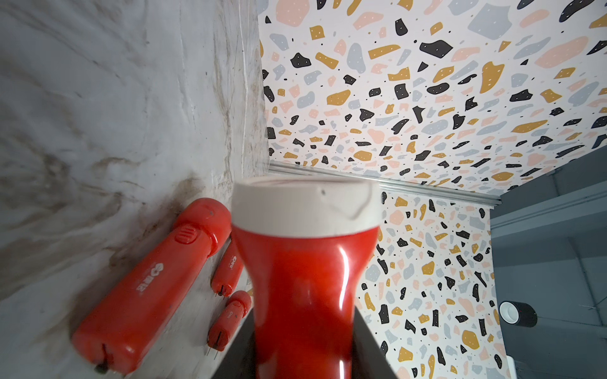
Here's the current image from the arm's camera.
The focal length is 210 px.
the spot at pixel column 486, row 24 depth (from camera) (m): 0.368
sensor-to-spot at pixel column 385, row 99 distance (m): 0.525
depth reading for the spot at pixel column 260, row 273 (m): 0.061
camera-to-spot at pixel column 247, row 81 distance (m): 0.350
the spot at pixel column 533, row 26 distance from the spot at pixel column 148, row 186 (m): 0.609
